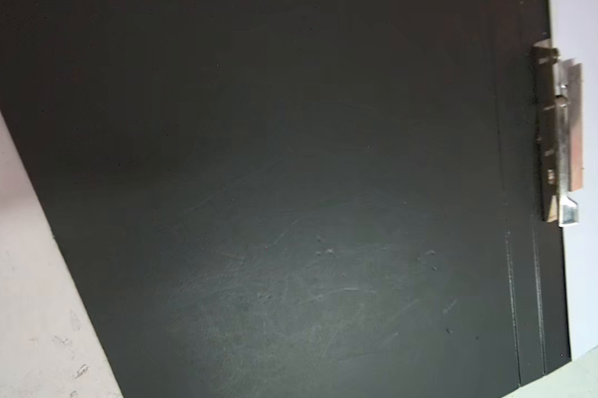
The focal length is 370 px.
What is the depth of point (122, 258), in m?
0.166
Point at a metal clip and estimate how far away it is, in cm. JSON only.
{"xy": [556, 71], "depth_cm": 20.6}
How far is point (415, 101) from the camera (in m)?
0.190
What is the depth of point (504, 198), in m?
0.218
